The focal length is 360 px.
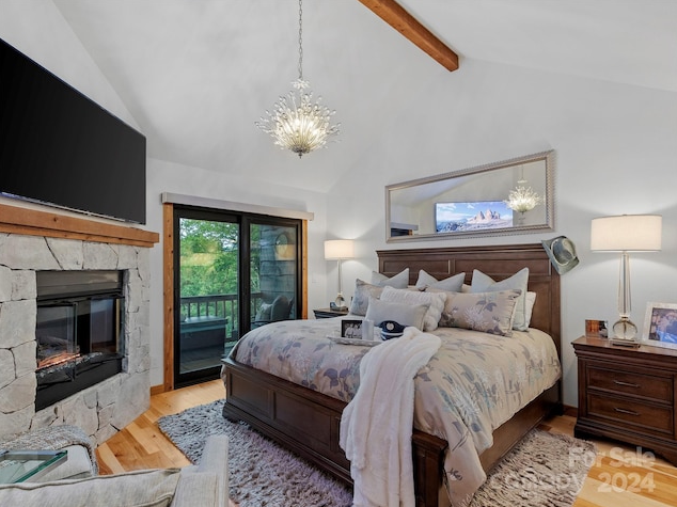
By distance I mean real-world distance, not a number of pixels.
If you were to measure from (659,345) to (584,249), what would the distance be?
903 millimetres

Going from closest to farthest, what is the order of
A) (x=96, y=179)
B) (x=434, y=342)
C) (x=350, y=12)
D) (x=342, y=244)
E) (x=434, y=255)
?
(x=434, y=342) → (x=96, y=179) → (x=350, y=12) → (x=434, y=255) → (x=342, y=244)

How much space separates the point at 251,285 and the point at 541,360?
3279mm

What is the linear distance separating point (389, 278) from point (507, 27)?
2.65m

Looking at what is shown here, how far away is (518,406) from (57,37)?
3914mm

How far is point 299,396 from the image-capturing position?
2342 mm

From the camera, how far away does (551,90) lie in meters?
3.32

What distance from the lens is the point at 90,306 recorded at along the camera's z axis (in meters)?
2.79

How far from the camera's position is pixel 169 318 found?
12.4 feet

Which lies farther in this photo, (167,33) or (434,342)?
(167,33)

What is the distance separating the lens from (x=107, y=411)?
9.08 feet

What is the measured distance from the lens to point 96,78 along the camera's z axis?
284 centimetres

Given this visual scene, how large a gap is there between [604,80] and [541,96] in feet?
1.58

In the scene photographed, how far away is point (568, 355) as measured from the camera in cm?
317

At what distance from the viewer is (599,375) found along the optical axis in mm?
2594

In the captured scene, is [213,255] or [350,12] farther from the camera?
[213,255]

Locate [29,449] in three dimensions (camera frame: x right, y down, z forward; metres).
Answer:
(-1.23, 0.78, 1.43)

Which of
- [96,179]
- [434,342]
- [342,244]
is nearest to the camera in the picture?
[434,342]

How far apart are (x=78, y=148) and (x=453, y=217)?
3.46 m

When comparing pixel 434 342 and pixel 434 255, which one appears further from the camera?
pixel 434 255

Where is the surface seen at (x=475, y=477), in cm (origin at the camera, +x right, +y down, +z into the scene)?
(60, 98, 158)

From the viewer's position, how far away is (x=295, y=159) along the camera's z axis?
15.2ft

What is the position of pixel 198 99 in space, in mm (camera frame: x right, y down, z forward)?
(-1322, -1448, 3391)
